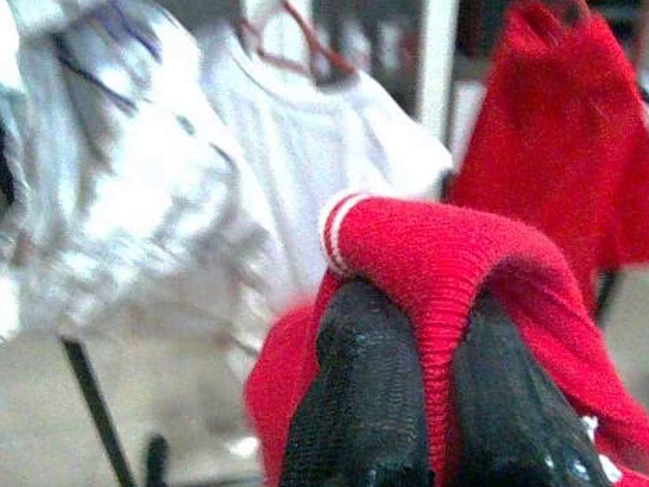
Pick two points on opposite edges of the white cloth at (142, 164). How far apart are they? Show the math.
Physical size: about 31.5 cm
Opposite edges: (121, 334), (162, 10)
Size in pixels = sqrt((162 - 121)^2 + (334 - 10)^2) = 327 px
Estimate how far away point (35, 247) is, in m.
0.513
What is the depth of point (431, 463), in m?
0.066
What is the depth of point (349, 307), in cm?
7.3
